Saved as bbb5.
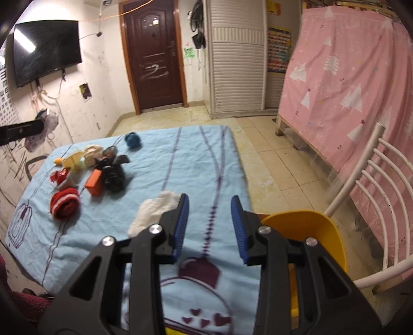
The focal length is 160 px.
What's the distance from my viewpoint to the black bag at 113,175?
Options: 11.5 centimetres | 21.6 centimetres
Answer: 21.6 centimetres
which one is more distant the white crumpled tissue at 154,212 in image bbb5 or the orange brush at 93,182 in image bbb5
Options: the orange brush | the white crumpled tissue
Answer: the orange brush
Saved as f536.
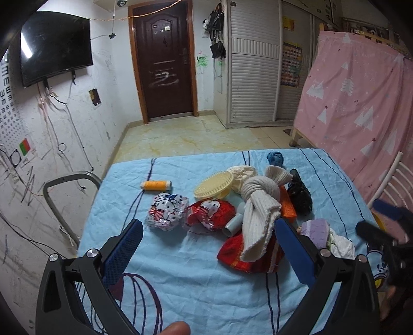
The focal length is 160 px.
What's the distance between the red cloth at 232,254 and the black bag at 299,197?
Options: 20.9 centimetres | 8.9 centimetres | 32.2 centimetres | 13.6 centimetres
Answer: 13.6 centimetres
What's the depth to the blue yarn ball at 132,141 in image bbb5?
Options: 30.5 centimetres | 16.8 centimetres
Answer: 30.5 centimetres
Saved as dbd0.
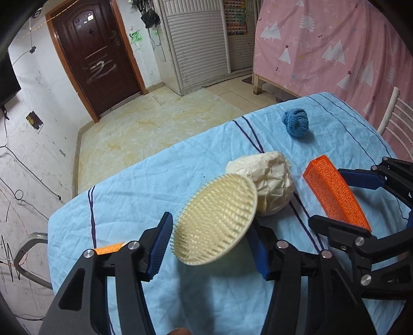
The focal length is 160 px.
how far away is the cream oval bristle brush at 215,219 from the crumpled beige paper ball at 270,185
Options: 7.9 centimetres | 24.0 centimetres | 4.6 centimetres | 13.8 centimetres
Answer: 4.6 centimetres
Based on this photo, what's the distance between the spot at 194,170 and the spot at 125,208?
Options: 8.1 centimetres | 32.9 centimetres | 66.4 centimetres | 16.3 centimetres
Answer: 8.1 centimetres
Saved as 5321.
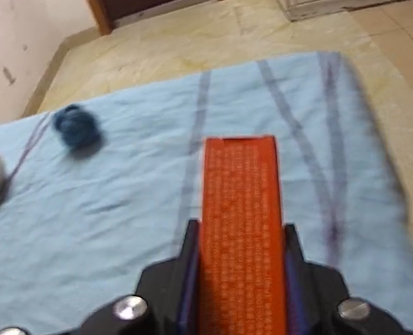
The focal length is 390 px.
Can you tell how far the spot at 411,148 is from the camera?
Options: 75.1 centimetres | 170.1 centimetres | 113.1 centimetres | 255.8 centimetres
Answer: 113.1 centimetres
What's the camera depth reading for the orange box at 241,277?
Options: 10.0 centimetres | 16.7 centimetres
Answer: 10.0 centimetres
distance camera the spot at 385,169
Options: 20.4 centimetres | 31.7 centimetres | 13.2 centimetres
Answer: 20.4 centimetres
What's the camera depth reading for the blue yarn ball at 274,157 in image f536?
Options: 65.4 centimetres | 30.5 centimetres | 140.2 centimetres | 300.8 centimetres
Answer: 30.5 centimetres
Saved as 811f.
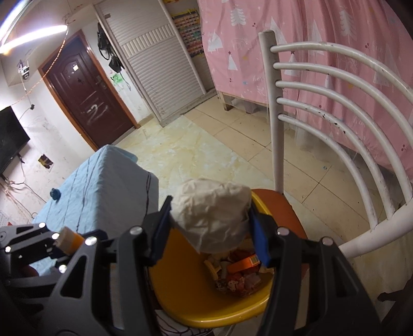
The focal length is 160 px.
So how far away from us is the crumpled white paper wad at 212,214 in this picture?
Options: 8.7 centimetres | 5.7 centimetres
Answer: 8.7 centimetres
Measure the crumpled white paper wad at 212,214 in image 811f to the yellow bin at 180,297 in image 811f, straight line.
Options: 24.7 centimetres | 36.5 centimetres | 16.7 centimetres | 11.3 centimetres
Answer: 24.7 centimetres
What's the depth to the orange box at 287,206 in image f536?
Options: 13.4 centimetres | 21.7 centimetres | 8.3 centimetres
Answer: 21.7 centimetres
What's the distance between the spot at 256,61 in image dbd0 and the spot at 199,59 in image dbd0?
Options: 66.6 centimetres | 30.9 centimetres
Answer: 66.6 centimetres
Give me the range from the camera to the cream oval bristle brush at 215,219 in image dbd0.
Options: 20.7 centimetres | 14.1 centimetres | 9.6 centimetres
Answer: 9.6 centimetres
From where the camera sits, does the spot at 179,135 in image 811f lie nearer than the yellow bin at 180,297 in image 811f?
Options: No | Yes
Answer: No
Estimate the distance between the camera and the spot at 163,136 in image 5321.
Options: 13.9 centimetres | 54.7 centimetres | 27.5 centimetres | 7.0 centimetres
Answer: 27.5 centimetres
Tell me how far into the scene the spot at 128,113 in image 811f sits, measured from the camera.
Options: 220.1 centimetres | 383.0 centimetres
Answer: 220.1 centimetres
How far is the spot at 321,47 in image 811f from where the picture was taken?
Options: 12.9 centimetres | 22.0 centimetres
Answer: 12.9 centimetres
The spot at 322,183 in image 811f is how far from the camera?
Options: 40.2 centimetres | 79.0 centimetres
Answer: 79.0 centimetres
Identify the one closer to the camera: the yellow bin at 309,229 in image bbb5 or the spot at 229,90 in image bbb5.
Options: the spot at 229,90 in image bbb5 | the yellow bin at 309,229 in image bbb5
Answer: the yellow bin at 309,229 in image bbb5
